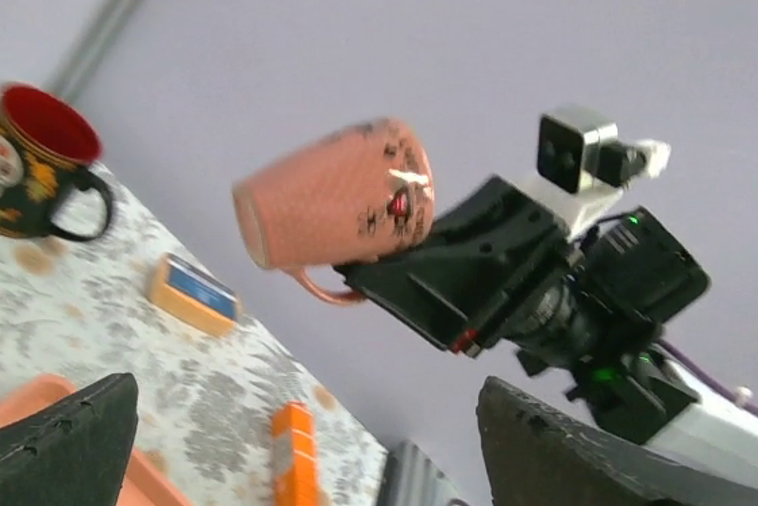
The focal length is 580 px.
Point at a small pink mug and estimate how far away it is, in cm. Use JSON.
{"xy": [338, 203], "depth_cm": 27.5}
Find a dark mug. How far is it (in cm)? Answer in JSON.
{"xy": [35, 149], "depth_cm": 51.5}
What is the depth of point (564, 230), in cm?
32.7
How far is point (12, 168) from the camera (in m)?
0.526
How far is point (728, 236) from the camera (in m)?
0.700
